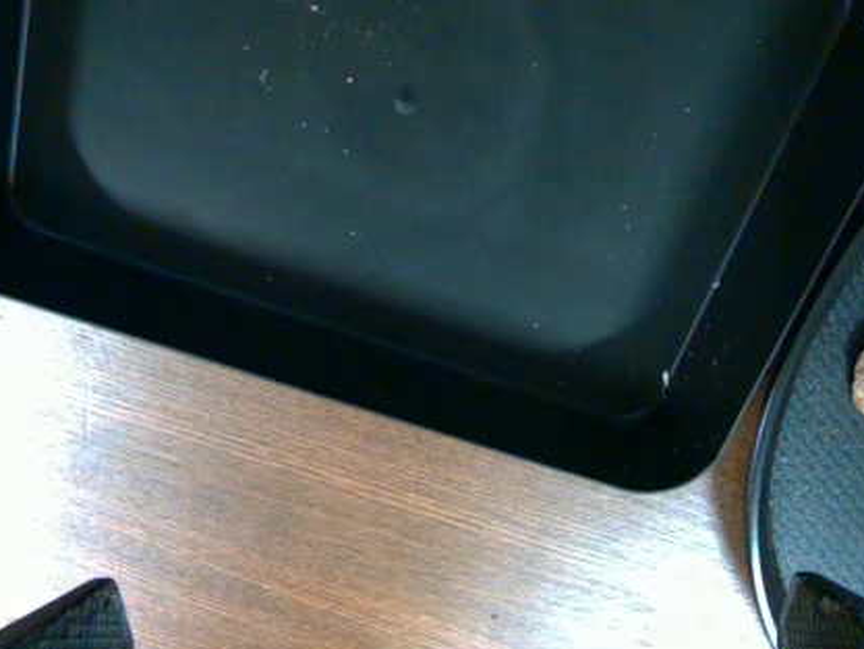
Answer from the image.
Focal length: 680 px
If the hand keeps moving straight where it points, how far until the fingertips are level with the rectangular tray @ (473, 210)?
Looks like 16.4 cm.

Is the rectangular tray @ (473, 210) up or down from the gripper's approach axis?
The gripper should go up.

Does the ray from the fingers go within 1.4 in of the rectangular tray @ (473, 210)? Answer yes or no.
yes

